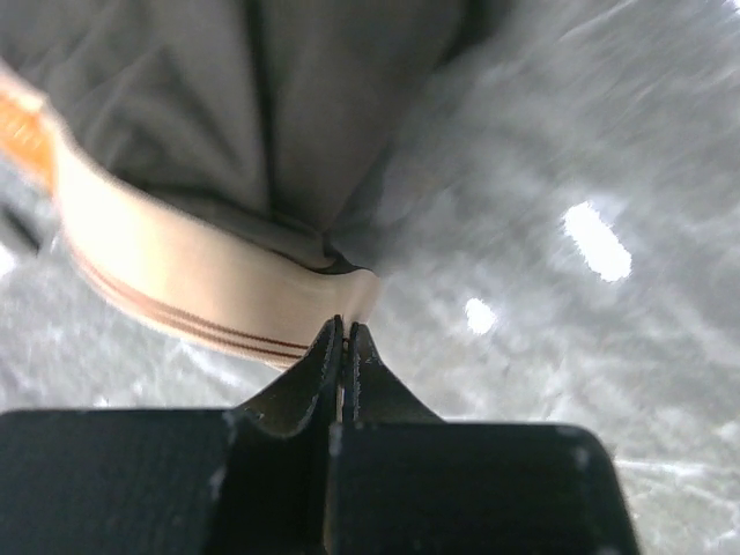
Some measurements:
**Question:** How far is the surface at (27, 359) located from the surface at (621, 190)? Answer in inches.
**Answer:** 15.8 inches.

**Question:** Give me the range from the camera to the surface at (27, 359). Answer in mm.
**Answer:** 339 millimetres.

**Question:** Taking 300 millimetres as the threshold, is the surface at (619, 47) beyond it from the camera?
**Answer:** No.

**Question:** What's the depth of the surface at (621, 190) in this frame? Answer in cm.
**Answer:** 13.4 centimetres.

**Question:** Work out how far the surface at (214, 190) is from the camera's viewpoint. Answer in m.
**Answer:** 0.158 metres.

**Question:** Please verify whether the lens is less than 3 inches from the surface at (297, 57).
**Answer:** No.

